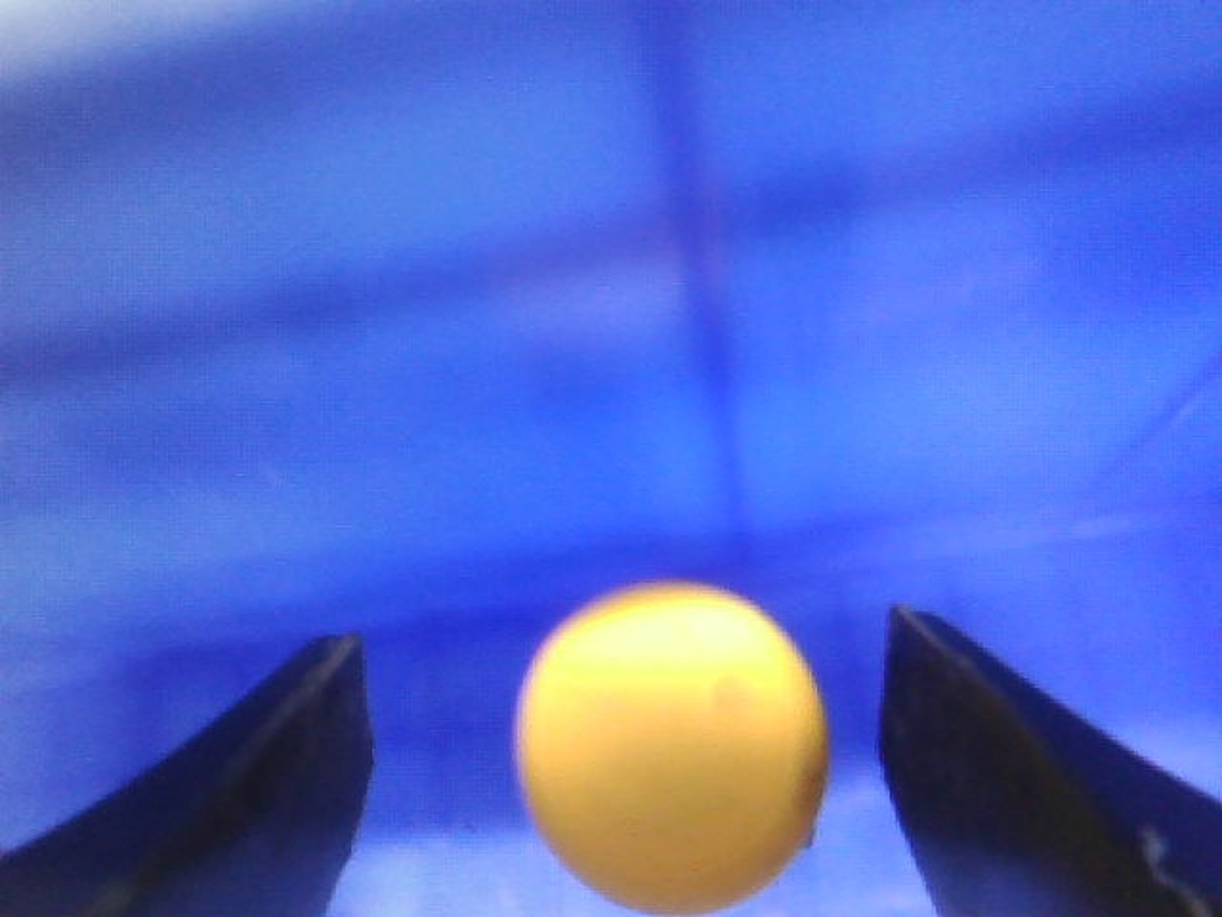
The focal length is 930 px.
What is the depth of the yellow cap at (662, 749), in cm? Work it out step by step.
True span ≈ 3.8 cm
Opposite edges: (518, 764), (828, 733)
Span in pixels = √((828 - 518)² + (764 - 733)²) = 312 px
Depth = focal length × true span / span in pixels = 930 × 3.8 / 312 = 11.3 cm
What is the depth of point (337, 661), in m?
0.10
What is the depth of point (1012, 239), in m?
0.08
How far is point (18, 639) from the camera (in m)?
0.17
